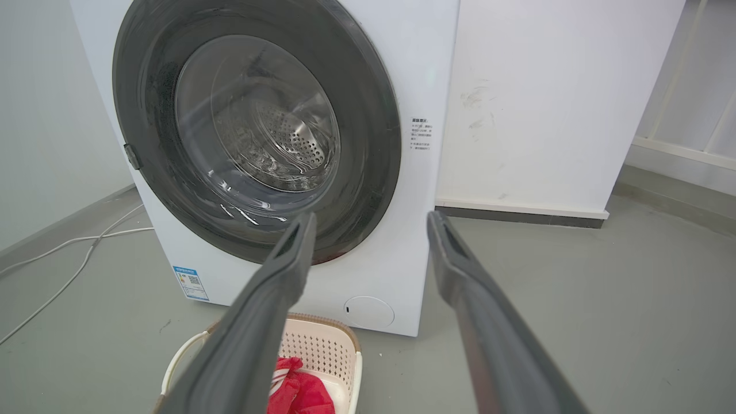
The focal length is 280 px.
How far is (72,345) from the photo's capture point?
66.6 centimetres

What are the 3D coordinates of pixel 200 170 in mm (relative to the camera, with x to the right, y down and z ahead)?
(-320, -67, 548)

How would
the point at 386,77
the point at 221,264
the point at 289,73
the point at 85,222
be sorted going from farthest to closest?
the point at 85,222 → the point at 221,264 → the point at 289,73 → the point at 386,77

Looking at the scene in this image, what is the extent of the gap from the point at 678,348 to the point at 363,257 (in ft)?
2.609

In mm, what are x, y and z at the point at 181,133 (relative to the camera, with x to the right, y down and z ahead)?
(-337, -131, 516)

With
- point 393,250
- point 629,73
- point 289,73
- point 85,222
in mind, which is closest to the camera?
point 289,73

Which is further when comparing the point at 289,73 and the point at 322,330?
the point at 322,330

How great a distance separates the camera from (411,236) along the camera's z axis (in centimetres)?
51.3

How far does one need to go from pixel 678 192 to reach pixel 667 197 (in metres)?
0.061

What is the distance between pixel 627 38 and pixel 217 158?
1.132 meters

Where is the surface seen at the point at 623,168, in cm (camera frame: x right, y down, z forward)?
(121.4, -17.1, 129.1)

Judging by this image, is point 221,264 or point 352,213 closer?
point 352,213

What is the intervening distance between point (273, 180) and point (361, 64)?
12.17 inches

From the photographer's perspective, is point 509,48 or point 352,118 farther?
point 509,48

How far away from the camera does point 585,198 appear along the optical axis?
101.4 centimetres

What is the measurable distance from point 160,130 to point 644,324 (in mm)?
1184

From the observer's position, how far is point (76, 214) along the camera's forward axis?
1070mm

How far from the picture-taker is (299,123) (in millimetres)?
502

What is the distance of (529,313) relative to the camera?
0.734 meters

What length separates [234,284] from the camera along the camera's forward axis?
680 millimetres

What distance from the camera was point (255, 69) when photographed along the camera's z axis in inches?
17.71

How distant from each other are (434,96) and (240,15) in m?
0.284

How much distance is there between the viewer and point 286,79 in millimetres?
453
